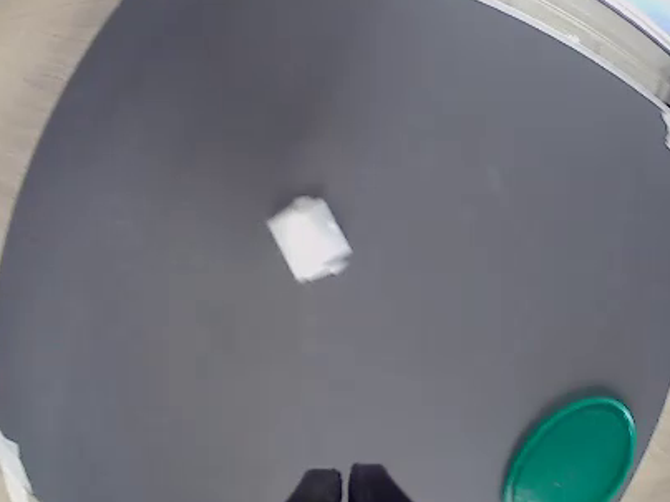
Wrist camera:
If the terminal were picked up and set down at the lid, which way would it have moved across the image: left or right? right
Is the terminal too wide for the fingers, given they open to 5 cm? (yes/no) no
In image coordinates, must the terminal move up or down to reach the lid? down
